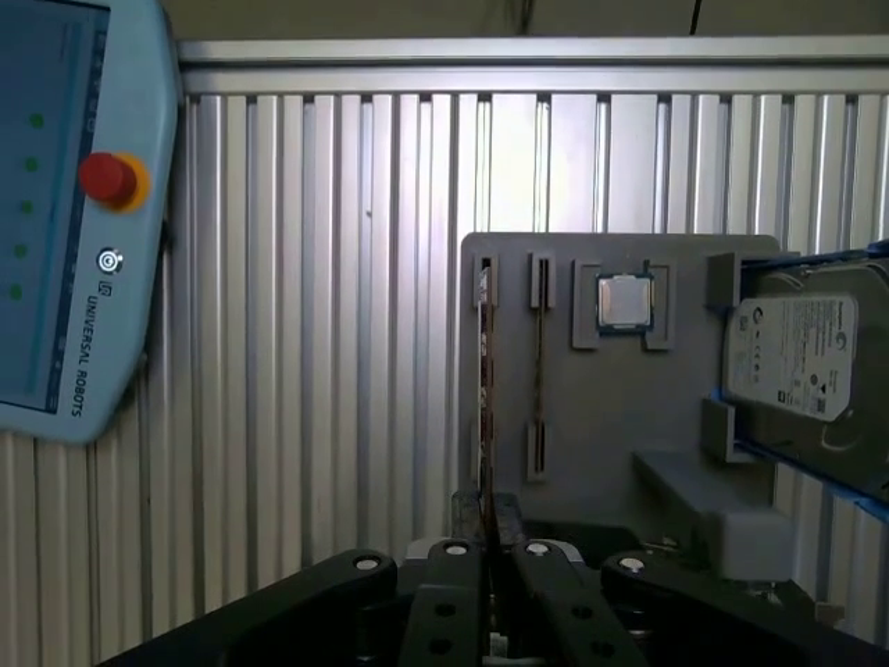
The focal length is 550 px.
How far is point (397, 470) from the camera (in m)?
0.38
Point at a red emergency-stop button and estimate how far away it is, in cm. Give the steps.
Location: (109, 181)
Edge pixels: (97, 200), (118, 158)
Size in the image = sqrt((118 - 97)^2 + (200 - 158)^2) = 47 px
Actual size: about 2.8 cm
Distance from the camera = focal length * actual size / size in the image = 550 * 2.8 / 47 = 32.8 cm
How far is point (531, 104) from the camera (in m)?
0.36
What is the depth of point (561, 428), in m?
0.36
